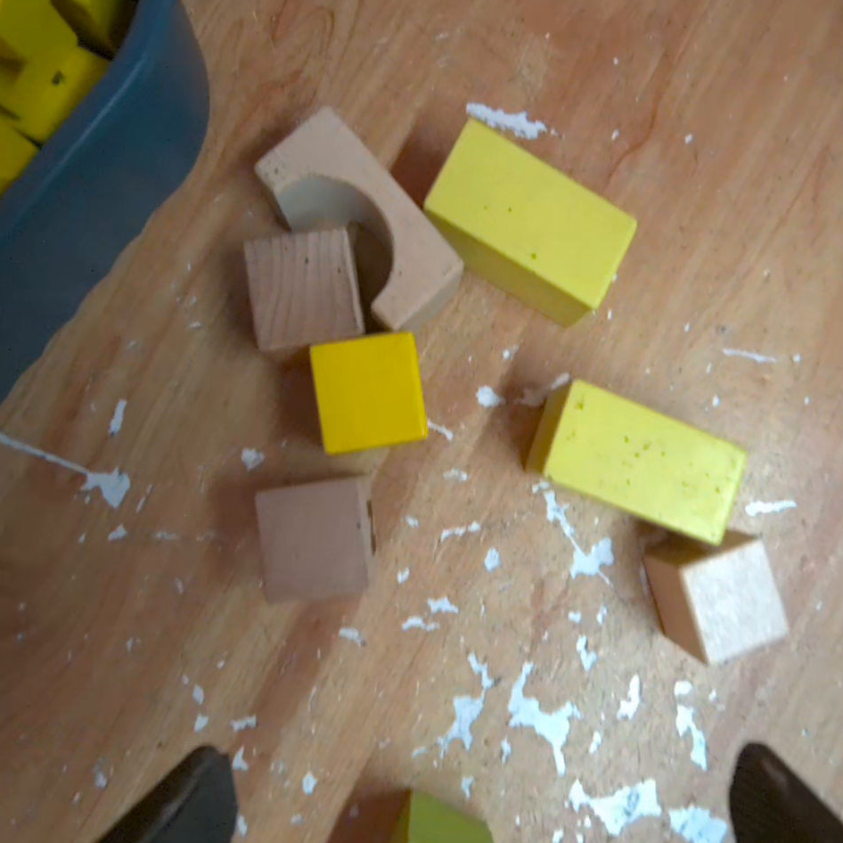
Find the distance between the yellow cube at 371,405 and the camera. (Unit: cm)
Roughly 17 centimetres from the viewpoint.
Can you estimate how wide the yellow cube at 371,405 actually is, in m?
roughly 0.03 metres
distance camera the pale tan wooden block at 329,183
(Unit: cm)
17 centimetres.
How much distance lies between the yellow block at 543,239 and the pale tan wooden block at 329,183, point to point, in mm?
About 64 millimetres, straight-line.
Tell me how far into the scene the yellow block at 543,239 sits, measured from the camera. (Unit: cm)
18 centimetres, roughly.
